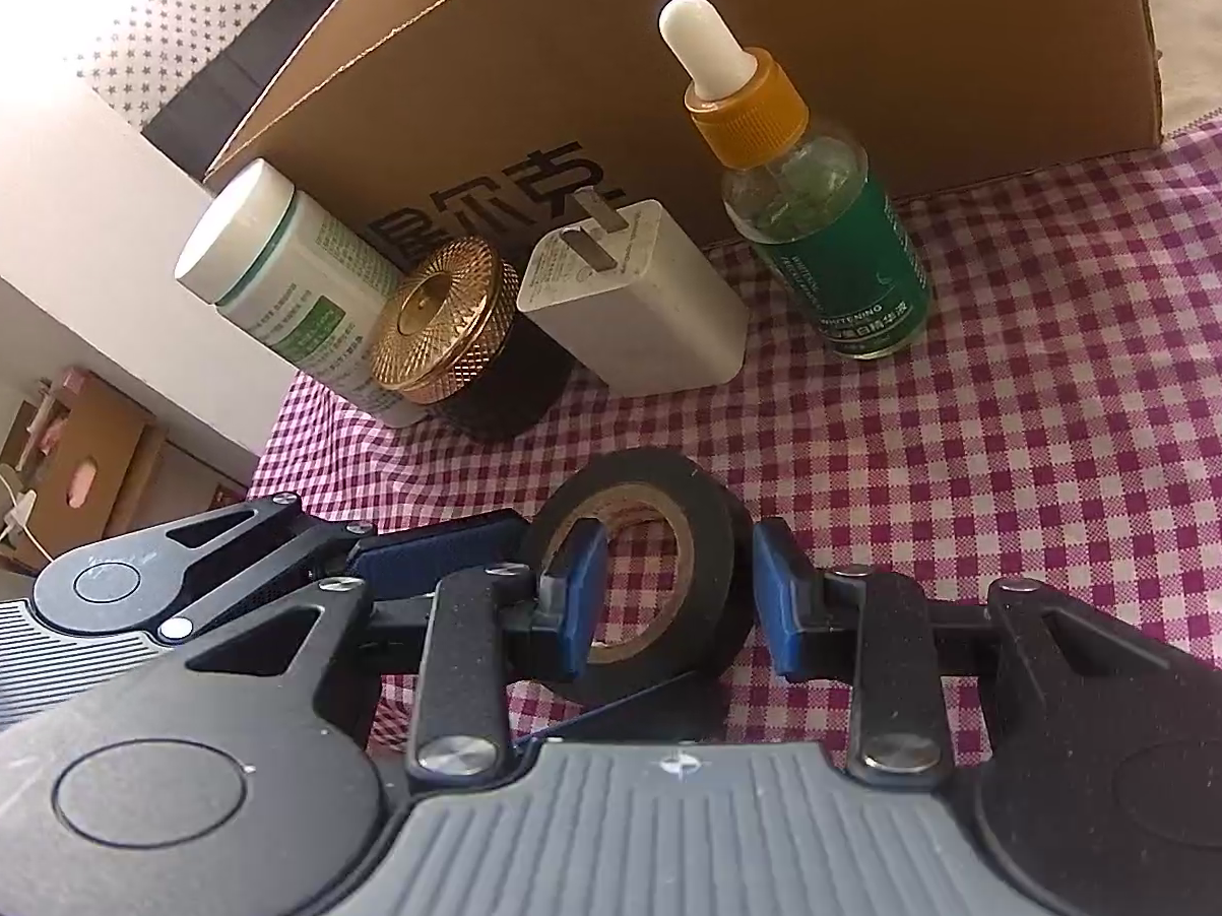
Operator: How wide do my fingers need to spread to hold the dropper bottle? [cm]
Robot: 2.9
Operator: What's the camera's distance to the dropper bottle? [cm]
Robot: 14.2
